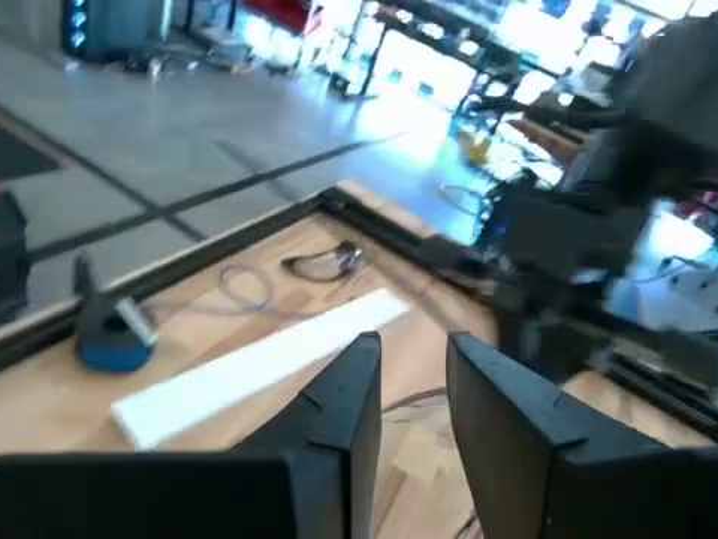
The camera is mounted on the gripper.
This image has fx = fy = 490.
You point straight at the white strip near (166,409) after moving 7.8 inches left and 8.0 inches down.
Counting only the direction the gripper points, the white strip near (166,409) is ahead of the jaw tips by 10.4 inches.
